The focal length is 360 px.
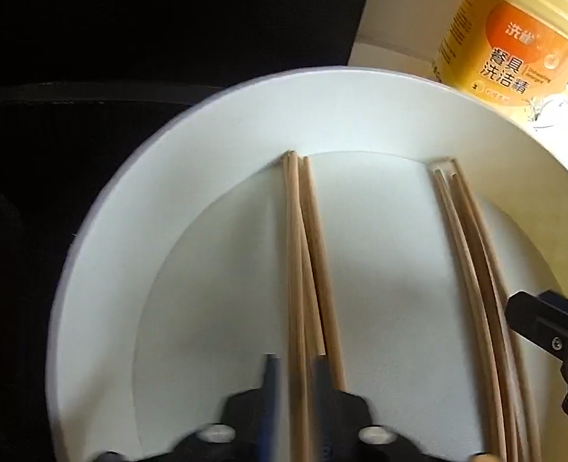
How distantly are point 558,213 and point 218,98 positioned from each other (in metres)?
0.211

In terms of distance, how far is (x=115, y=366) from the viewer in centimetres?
12.3

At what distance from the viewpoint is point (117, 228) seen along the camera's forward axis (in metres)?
0.123

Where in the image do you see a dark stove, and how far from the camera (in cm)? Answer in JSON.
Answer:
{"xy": [34, 61], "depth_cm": 23.5}

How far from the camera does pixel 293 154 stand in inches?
7.90

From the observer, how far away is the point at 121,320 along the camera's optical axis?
132 millimetres

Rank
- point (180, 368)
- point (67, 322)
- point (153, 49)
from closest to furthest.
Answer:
point (67, 322) < point (180, 368) < point (153, 49)

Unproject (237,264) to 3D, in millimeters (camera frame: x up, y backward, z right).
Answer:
(-16, -169, -22)

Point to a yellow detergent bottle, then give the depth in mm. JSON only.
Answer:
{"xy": [540, 26], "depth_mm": 155}

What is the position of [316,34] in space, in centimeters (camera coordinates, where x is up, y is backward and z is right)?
(13.3, -21.4, 2.0)

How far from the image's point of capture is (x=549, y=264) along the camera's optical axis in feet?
0.642

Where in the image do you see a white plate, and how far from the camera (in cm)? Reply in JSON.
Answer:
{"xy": [103, 248], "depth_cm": 11.6}

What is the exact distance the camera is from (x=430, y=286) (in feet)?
0.578

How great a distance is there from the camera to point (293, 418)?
132 mm

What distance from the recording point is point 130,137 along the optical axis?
9.43 inches

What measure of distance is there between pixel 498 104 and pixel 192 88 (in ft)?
0.758

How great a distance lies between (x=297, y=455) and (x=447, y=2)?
0.340m

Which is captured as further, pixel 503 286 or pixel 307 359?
pixel 503 286

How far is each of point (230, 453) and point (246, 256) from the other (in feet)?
0.370

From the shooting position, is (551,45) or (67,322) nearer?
(67,322)
